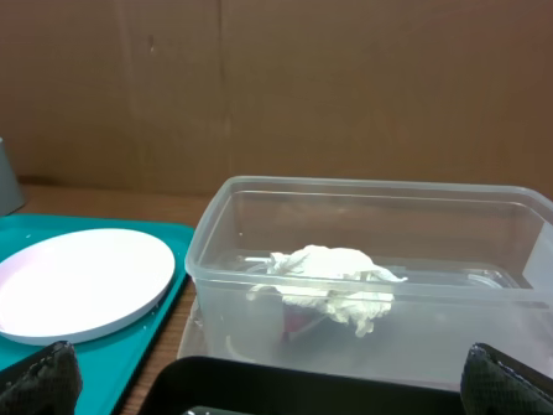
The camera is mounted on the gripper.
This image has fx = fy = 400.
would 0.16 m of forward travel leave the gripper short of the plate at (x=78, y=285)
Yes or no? Yes.
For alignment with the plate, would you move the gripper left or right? Left.
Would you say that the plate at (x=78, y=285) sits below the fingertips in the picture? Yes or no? No.
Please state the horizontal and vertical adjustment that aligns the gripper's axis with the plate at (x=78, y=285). Left: 0.199 m / down: 0.166 m.
